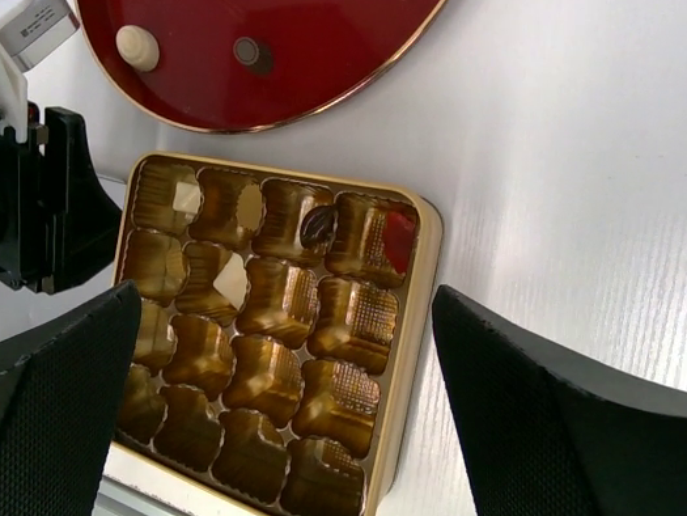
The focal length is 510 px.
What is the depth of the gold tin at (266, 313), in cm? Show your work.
True size ≈ 17.9 cm
Edge pixels: (233, 502), (291, 172)
Size in the image = sqrt((291 - 233)^2 + (502 - 172)^2) = 335 px
Distance = focal length * true size / size in the image = 510 * 17.9 / 335 = 27.3 cm
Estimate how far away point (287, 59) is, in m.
0.326
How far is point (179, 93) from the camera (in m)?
0.361
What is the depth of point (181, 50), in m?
0.362
